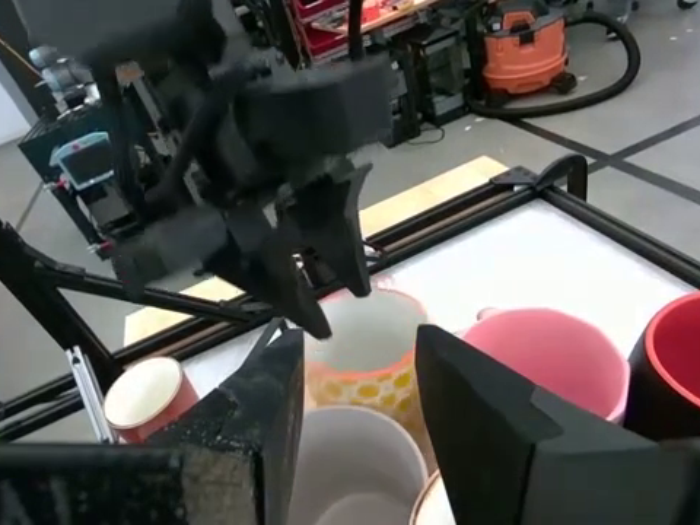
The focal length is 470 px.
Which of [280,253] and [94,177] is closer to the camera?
[280,253]

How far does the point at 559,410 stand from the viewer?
0.07 m

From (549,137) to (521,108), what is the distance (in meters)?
0.34

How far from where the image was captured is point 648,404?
0.23m

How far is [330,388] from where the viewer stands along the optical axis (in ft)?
0.90

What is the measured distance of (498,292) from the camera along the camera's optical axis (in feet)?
2.04

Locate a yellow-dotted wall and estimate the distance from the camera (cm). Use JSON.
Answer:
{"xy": [374, 363], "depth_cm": 29.3}

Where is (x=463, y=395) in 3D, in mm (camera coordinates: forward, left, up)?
(80, -19, -22)

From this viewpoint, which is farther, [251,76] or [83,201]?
[83,201]

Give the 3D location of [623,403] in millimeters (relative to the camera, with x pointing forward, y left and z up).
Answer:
(219, -121, -63)

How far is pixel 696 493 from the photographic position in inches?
1.54

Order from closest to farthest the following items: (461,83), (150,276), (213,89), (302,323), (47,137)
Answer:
(150,276), (213,89), (302,323), (47,137), (461,83)

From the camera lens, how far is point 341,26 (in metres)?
2.80

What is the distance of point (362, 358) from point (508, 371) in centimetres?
21.9

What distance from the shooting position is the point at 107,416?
0.47 meters

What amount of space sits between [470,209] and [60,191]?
2.29m

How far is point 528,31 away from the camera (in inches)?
100.43

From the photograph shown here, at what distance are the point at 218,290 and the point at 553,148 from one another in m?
2.10
